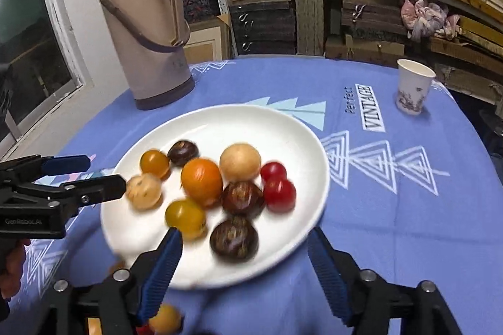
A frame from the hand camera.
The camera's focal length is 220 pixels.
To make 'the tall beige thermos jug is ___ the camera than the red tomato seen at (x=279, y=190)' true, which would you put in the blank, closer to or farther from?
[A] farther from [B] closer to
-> [A]
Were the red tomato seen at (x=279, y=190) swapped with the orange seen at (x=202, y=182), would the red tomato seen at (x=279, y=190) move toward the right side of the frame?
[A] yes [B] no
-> [B]
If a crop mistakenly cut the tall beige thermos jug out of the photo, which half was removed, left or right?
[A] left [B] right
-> [A]
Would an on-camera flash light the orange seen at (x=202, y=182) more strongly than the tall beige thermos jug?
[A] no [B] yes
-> [B]
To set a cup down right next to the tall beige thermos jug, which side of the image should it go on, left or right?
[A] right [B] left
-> [B]
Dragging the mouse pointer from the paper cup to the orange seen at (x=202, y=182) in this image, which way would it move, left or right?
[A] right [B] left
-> [B]
